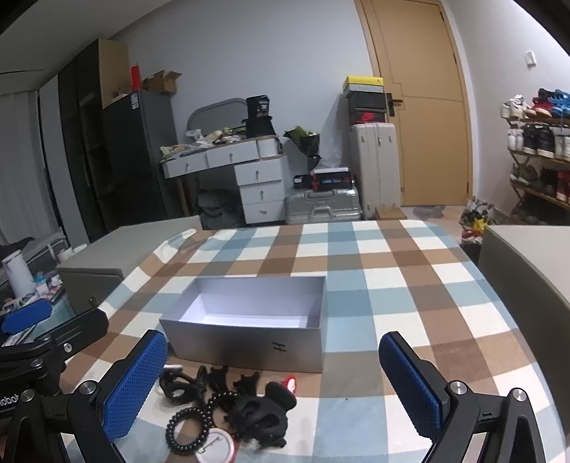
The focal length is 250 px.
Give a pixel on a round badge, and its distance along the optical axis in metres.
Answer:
(217,449), 0.149 metres

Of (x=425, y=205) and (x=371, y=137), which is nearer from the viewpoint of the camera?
(x=371, y=137)

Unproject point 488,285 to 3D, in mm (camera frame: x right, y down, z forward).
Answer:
(329, 75, 303)

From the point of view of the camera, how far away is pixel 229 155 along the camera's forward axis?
1.757m

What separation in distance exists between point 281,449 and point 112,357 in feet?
0.909

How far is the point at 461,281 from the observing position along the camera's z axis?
332 millimetres

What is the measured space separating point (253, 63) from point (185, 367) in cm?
234.3

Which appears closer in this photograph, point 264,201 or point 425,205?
point 264,201

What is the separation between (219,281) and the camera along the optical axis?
0.334 m

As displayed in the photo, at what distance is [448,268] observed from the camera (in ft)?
1.232

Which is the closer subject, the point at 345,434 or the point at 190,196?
the point at 345,434

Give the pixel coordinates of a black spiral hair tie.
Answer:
(188, 430)

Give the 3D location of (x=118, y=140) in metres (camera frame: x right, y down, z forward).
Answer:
(-1.445, -0.848, 1.788)

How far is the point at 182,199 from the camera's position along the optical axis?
6.859ft

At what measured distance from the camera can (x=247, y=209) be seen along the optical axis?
1916mm

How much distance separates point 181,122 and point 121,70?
1.014 m

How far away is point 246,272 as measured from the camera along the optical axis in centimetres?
47.2

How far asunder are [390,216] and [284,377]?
4.579ft

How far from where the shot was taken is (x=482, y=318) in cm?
24.7
